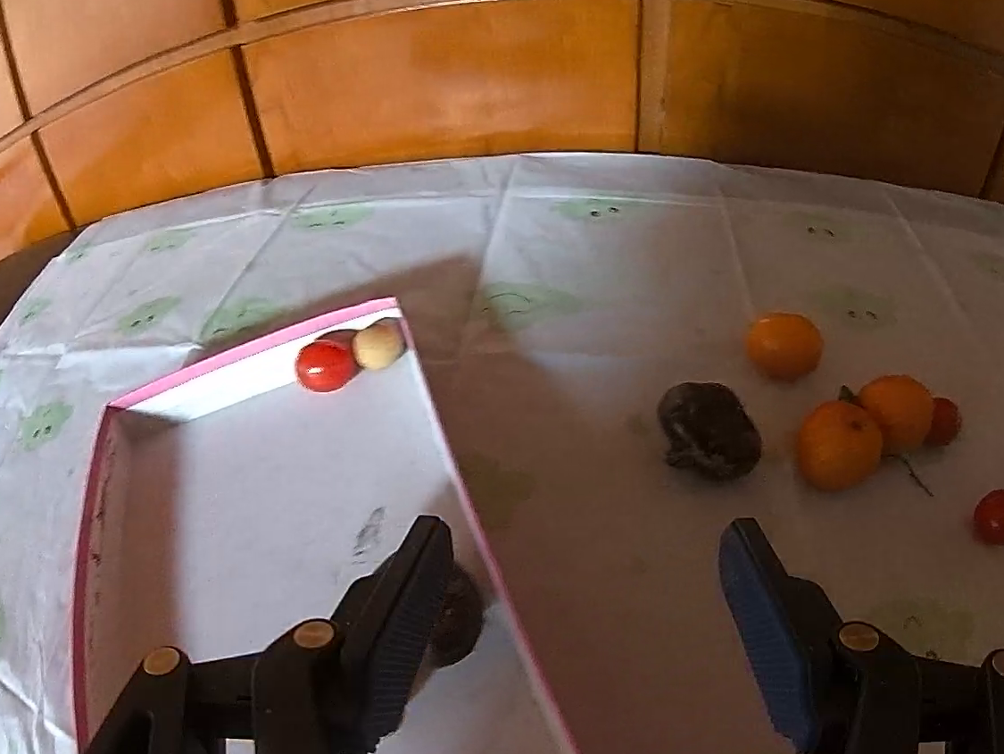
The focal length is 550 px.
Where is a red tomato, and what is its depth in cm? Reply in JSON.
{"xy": [1001, 514], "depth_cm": 19.3}
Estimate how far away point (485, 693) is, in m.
0.162
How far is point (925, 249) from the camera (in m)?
0.366
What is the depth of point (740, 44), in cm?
38.0
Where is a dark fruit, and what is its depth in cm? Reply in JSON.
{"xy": [714, 441], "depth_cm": 20.9}
